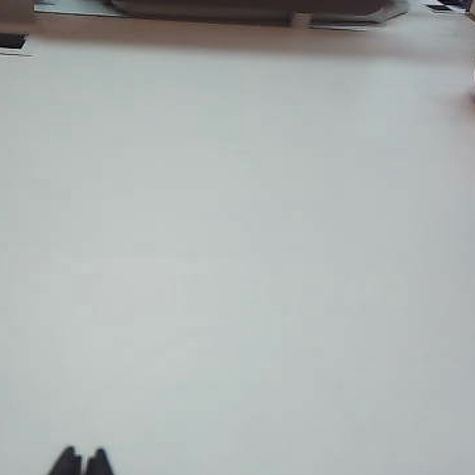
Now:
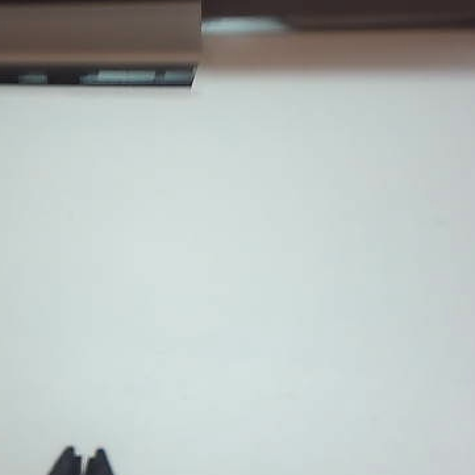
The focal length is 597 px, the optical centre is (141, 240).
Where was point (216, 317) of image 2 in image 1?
[30, 217]
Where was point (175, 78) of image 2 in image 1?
[6, 41]
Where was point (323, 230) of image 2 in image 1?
[139, 154]
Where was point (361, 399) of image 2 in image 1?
[164, 273]
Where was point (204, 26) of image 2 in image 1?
[35, 2]
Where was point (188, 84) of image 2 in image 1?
[19, 47]
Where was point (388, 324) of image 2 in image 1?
[193, 219]
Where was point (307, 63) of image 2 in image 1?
[133, 39]
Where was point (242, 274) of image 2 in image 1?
[60, 184]
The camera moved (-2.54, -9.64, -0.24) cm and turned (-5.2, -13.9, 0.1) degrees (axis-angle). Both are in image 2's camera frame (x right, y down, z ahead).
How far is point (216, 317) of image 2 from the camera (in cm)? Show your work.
Match in image 1: (30, 217)
Lens distortion: small
Corrected for the turn = (30, 217) rotated by (5.2, 13.9, -0.1) degrees = (176, 163)
Shift in y = 163 − 317 = -154 px
Pixels from centre = 163 − 240 = -77 px
Depth = (focal length × move down − pixels from centre × move ahead) / shift = (597 × (-9.64) − (-77) × (-0.24)) / (-154) = (-5755.08 − 18.48) / (-154) = -5773.56 / (-154) = 37.5 cm
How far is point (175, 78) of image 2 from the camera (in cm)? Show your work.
Match in image 1: (6, 41)
Lens distortion: small
Corrected for the turn = (6, 41) rotated by (5.2, 13.9, -0.1) degrees = (151, -15)
Shift in y = -15 − 78 = -93 px
Pixels from centre = -15 − 240 = -255 px
Depth = (focal length × move down − pixels from centre × move ahead) / shift = (597 × (-9.64) − (-255) × (-0.24)) / (-93) = (-5755.08 − 61.2) / (-93) = -5816.28 / (-93) = 62.5 cm
